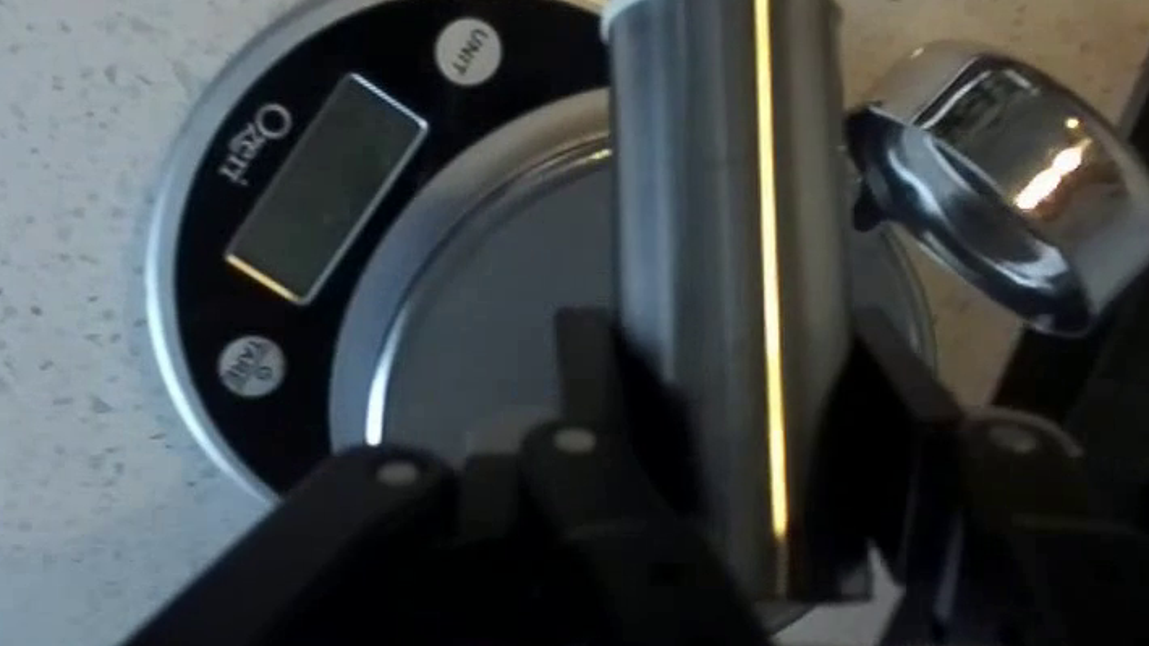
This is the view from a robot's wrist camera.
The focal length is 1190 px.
[request] Could you tell me the width of the shiny metal cup near <1005, 175>?
A: 6 cm
B: 21 cm
C: 40 cm
D: 11 cm
[reply] A
[request] Estimate depth: the shiny metal cup near <1005, 175>.
A: 11 cm
B: 44 cm
C: 22 cm
[reply] C
[request] How far back from the lens is the silver cylinder near <725, 97>?
A: 8 cm
B: 30 cm
C: 4 cm
D: 16 cm
[reply] D
[request] How far does the kitchen scale near <381, 232> lie from the point of view of this shot?
A: 28 cm
B: 14 cm
C: 55 cm
D: 7 cm
[reply] A
